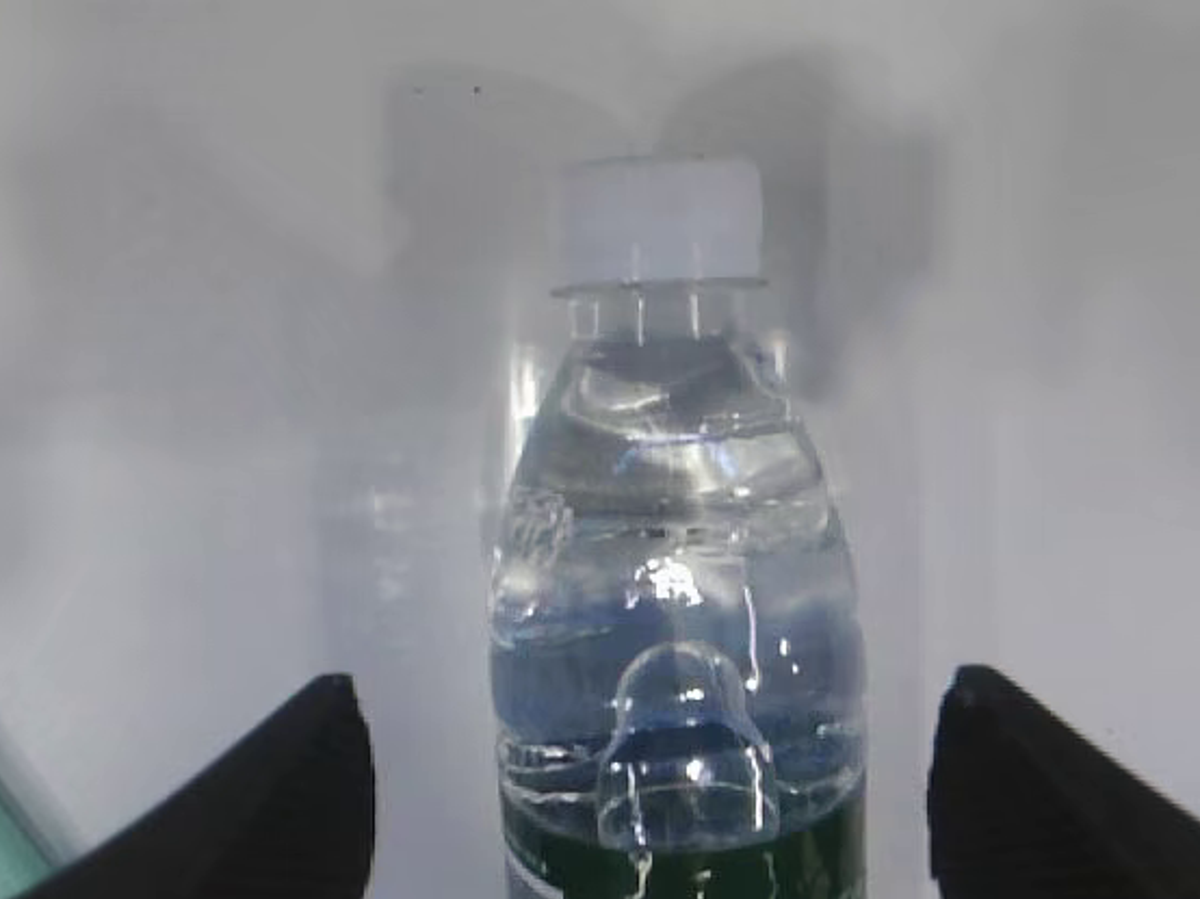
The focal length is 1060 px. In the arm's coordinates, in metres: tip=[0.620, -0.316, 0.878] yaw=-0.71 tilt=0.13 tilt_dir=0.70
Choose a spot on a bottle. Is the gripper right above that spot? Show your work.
Bottle: at (674, 562)
Where the gripper would land: (636, 583)
Offset right in the picture ≈ 0.005 m
Offset up in the picture ≈ 0.003 m
Picture right, in the arm's axes = (cos(yaw), sin(yaw)) = (cos(-0.71), sin(-0.71)) = (0.758, -0.652)
Picture up, in the arm's axes = (-sin(yaw), cos(yaw)) = (0.652, 0.758)
Move = offset right * picture right + offset up * picture up = 0.005 * (0.758, -0.652) + 0.003 * (0.652, 0.758) = (0.006, -0.001) m
Target = tip + move = (0.620, -0.316) + (0.006, -0.001) = (0.626, -0.317) m
Length of the move = sqrt(0.006^2 + (-0.001)^2) = 0.006 m
Lined up (within 0.02 m)? 0.006 < 0.02, so yes
